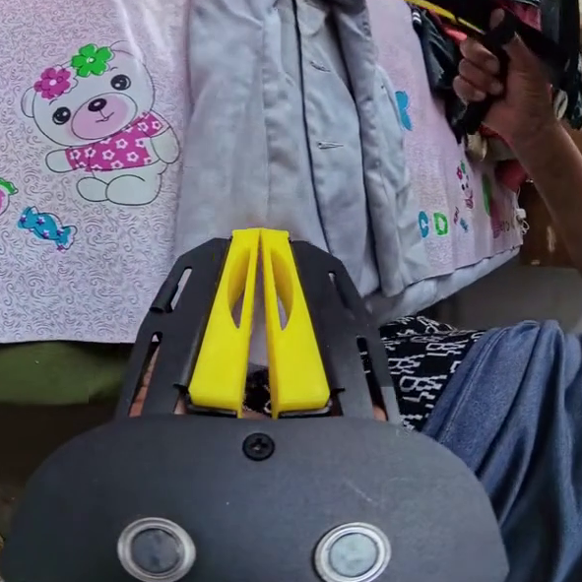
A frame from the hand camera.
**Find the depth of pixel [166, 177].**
0.170 m

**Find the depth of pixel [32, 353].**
0.139 m

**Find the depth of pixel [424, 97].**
0.380 m

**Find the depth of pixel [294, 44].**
0.195 m

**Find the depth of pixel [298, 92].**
0.207 m

